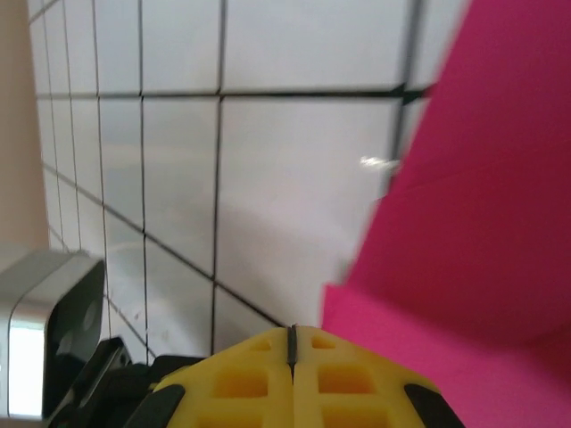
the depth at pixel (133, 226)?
28.4 cm from the camera.

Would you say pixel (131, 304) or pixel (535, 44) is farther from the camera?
I'd go with pixel (131, 304).

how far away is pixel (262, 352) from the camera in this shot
Its depth is about 7.6 cm.

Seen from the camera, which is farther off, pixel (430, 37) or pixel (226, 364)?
Pixel (430, 37) sits farther back.

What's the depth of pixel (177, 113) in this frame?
Its depth is about 20.8 cm.

